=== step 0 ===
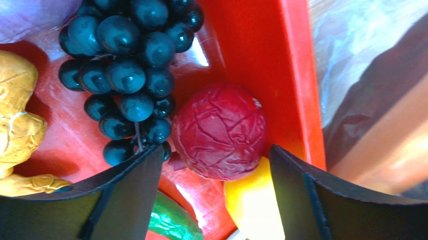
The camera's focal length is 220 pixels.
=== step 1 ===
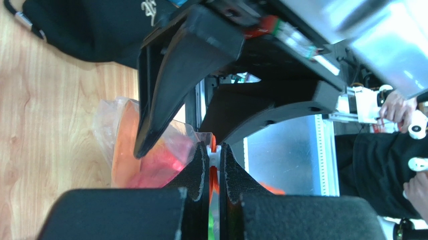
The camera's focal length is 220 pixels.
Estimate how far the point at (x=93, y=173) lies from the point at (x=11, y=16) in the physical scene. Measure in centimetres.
24.9
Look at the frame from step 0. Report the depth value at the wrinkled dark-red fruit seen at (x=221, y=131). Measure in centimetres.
12.5
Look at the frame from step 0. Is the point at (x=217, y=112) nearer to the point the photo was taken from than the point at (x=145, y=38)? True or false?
false
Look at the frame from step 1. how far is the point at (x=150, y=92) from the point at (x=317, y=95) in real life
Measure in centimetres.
10.1
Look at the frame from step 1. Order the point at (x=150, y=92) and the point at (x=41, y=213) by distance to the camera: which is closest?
point at (x=150, y=92)
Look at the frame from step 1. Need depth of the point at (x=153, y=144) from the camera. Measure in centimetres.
14.6
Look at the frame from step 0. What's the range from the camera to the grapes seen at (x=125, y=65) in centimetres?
10.4
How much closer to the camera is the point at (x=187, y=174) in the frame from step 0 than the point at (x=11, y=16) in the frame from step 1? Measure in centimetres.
10.1
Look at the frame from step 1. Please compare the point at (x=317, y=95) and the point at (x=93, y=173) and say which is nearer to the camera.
point at (x=317, y=95)
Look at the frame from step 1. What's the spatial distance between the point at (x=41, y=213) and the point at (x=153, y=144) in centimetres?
27.4
